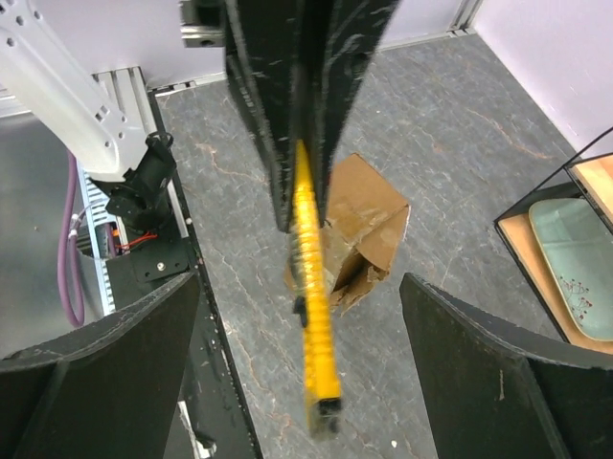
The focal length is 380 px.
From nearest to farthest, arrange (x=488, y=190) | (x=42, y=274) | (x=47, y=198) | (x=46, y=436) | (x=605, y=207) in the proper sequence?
1. (x=46, y=436)
2. (x=605, y=207)
3. (x=42, y=274)
4. (x=47, y=198)
5. (x=488, y=190)

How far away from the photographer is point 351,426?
0.452m

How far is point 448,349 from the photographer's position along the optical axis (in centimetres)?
10.3

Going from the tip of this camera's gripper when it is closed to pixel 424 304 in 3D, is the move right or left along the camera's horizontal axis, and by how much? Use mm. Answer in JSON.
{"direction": "right", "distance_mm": 41}

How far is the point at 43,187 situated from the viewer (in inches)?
21.62

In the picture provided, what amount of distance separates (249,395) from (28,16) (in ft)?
1.403

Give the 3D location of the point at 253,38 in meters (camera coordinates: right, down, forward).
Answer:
(-0.015, -0.057, 0.111)

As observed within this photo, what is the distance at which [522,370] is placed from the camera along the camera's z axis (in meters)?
0.069

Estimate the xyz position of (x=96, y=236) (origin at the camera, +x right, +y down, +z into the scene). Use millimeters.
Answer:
(-295, 9, 526)

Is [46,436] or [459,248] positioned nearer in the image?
[46,436]

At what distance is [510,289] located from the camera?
556mm

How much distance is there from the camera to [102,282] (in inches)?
19.50

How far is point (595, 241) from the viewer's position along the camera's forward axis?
1.877 ft

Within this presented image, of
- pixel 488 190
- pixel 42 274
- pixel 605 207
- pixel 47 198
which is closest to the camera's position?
pixel 605 207

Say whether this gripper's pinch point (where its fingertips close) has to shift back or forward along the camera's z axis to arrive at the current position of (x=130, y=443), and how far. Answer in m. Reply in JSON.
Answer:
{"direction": "back", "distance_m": 0.058}

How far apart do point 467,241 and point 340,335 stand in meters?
0.256

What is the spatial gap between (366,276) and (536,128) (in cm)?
57.9

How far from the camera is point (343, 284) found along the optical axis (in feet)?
1.332

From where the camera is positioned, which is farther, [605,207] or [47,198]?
[47,198]

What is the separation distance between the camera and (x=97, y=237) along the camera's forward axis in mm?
525

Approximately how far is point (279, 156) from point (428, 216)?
499 millimetres

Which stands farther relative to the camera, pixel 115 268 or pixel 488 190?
pixel 488 190

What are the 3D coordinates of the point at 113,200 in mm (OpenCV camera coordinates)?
(-221, -35, 431)

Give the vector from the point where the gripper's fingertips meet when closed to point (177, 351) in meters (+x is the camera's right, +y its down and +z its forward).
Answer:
(-0.040, 0.020, -0.025)

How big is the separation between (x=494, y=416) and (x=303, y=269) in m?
0.086

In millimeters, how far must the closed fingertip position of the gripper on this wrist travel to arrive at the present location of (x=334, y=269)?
205

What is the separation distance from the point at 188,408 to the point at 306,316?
368mm
